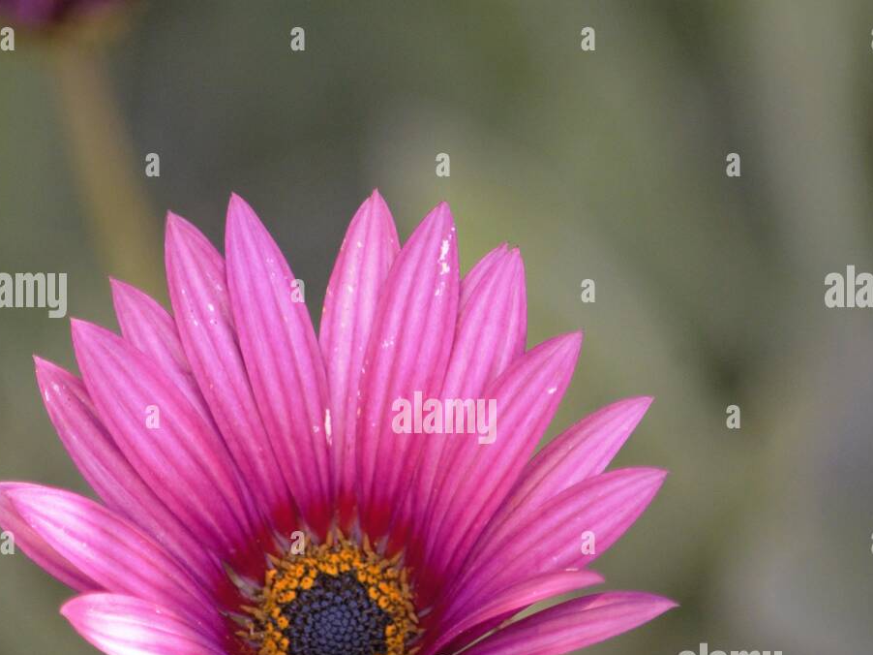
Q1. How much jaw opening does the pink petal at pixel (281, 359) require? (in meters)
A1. 0.006 m.

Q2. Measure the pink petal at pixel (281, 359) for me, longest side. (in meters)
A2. 0.030 m.

